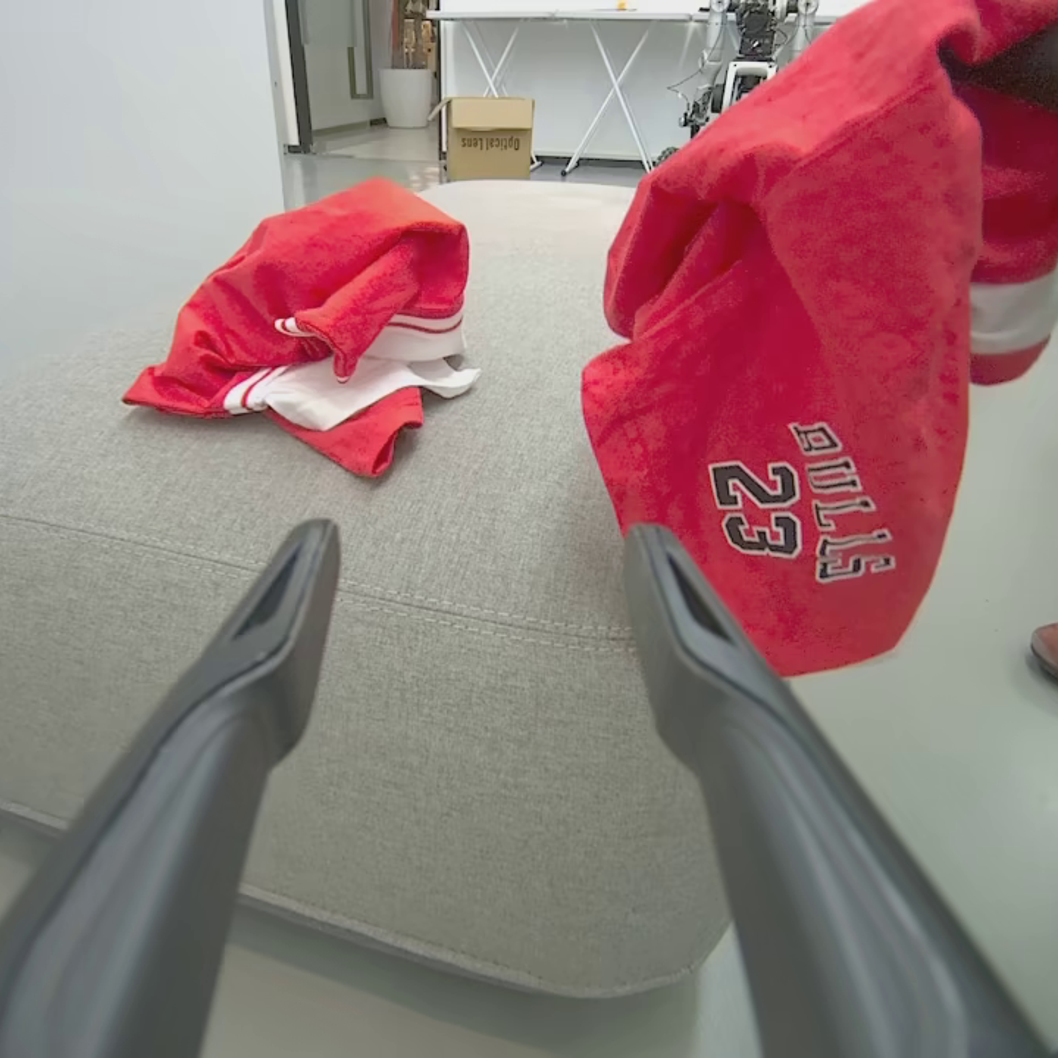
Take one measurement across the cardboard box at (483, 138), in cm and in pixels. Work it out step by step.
Physical size ≈ 37.6 cm
Edges: (447, 138), (532, 138)
Apparent size = 532 − 447 = 85 px
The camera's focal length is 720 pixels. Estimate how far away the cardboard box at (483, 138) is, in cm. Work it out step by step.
Distance from the camera = focal length × physical size ÷ apparent size = 720 × 37.6 ÷ 85 = 318.5 cm
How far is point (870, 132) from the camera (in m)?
0.17
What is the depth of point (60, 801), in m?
0.43
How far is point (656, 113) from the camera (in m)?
3.44
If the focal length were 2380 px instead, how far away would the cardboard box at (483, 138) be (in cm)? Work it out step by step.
Distance from the camera = focal length × physical size ÷ apparent size = 2380 × 37.6 ÷ 85 = 1052.8 cm
